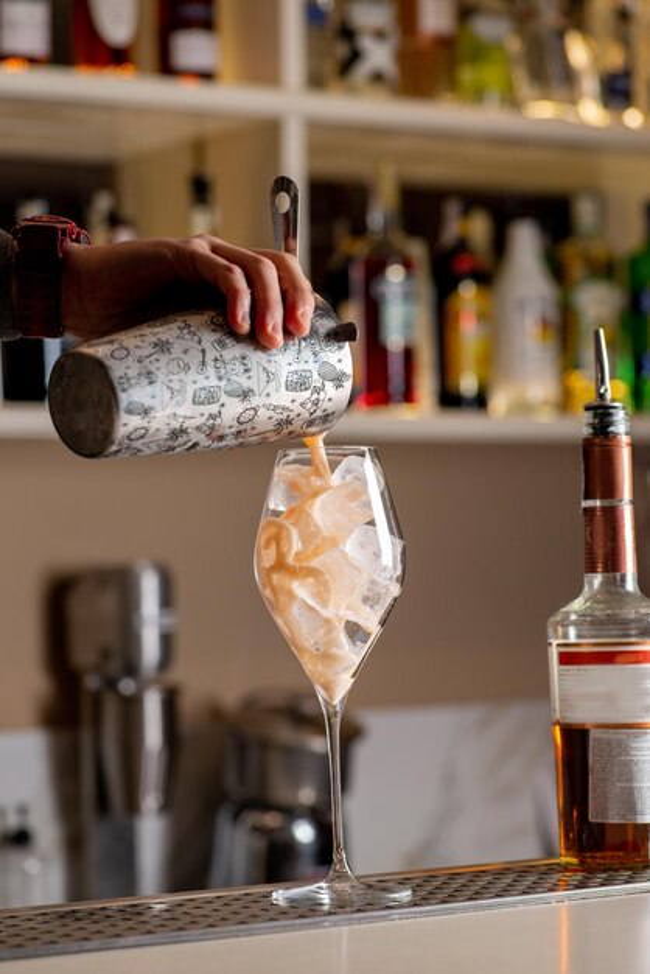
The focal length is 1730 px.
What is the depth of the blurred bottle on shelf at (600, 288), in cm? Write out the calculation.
Endpoints: (583, 192), (591, 399)
True size ≈ 27.3 cm
Size in the image = √((591 − 583)² + (399 − 192)²) = 207 px
Distance from the camera = focal length × true size / size in the image = 1730 × 27.3 / 207 = 228.2 cm
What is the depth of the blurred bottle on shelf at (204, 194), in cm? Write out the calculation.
Endpoints: (203, 141), (203, 235)
True size ≈ 11.0 cm
Size in the image = 235 − 141 = 94 px
Distance from the camera = focal length × true size / size in the image = 1730 × 11.0 / 94 = 202.4 cm
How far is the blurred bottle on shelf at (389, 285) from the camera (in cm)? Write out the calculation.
Endpoints: (389, 161), (397, 408)
True size ≈ 30.2 cm
Size in the image = √((397 − 389)² + (408 − 161)²) = 247 px
Distance from the camera = focal length × true size / size in the image = 1730 × 30.2 / 247 = 211.5 cm
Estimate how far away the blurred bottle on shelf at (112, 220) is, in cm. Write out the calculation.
Endpoints: (105, 189), (105, 243)
True size ≈ 6.3 cm
Size in the image = 243 − 189 = 54 px
Distance from the camera = focal length × true size / size in the image = 1730 × 6.3 / 54 = 201.8 cm
